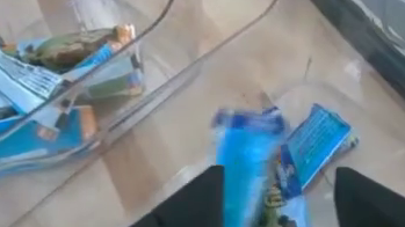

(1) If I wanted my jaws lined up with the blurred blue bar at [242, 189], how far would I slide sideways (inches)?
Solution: left 0.5
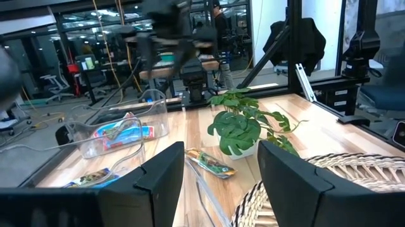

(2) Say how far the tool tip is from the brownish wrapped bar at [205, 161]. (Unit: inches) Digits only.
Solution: 12.4
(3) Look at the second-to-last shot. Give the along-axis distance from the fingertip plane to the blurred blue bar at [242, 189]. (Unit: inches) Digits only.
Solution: 3.8
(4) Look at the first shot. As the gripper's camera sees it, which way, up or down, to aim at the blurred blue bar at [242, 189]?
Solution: down
